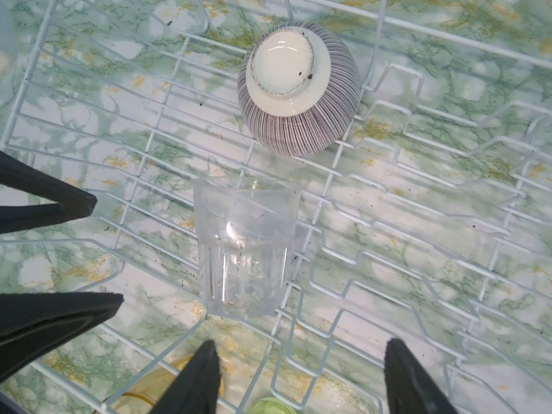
**Question:** Which way should the camera turn, left or right, for the dish rack at (462,277) to still be visible after whatever is at the centre of the current view has left the frame?
**Answer:** Right.

**Question:** Would shoving the dish rack at (462,277) leftward bring it closer to the middle of the picture?
**Answer:** Yes.

